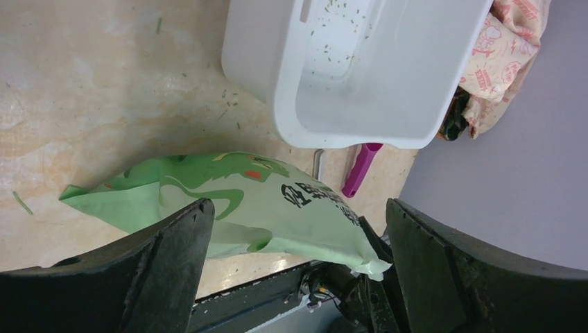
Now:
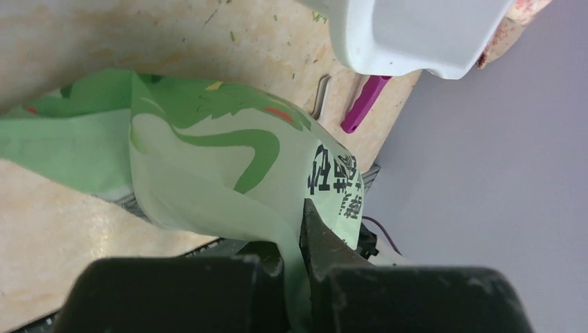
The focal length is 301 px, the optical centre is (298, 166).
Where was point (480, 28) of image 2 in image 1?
[433, 109]
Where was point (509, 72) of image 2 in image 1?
[503, 140]
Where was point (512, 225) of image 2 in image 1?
hidden
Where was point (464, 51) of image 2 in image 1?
[422, 127]
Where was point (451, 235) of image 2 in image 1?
hidden
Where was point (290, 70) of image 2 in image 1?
[286, 146]
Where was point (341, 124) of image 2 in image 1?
[342, 190]
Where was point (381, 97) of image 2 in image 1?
[379, 166]
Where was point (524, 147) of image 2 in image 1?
[531, 209]
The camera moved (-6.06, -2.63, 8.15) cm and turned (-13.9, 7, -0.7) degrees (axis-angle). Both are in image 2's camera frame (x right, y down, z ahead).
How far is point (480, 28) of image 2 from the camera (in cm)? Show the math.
In image 1: (433, 109)
Lens distortion: small
Without the rotation = (433, 109) rotated by (13.9, -7, 0.7) degrees = (400, 34)
Shift in x = 400 - 480 = -80 px
Pixels from centre = 400 - 298 = 102 px
Depth = (focal length · move right - pixels from centre · move ahead) / shift = (301 · (-6.06) - 102 · 8.15) / (-80) = (-1824.06 - 831.3) / (-80) = -2655.36 / (-80) = 33.2 cm
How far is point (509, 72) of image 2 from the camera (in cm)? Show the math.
In image 1: (503, 140)
Lens distortion: small
Without the rotation = (503, 140) rotated by (13.9, -7, 0.7) degrees = (462, 70)
Shift in x = 462 - 509 = -47 px
Pixels from centre = 462 - 298 = 164 px
Depth = (focal length · move right - pixels from centre · move ahead) / shift = (301 · (-6.06) - 164 · 8.15) / (-47) = (-1824.06 - 1336.6) / (-47) = -3160.66 / (-47) = 67.2 cm
